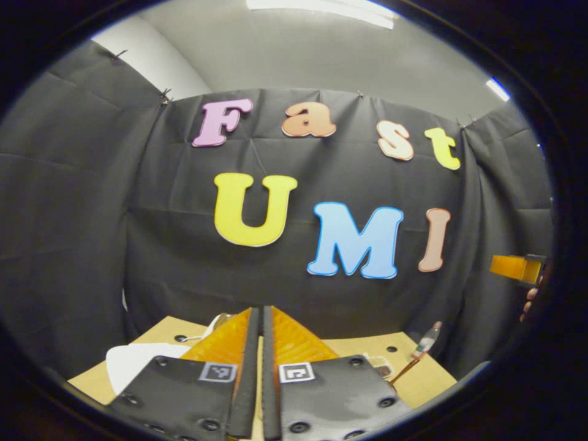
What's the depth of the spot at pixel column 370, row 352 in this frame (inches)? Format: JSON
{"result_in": 25.2}

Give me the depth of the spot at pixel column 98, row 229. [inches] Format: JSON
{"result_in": 22.3}

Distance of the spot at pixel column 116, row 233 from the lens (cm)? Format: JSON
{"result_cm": 68.1}

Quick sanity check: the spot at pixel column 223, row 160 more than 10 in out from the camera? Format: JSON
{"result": true}

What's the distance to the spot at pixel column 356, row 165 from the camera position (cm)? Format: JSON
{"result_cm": 76.9}

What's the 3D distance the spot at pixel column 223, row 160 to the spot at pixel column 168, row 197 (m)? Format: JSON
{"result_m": 0.328}

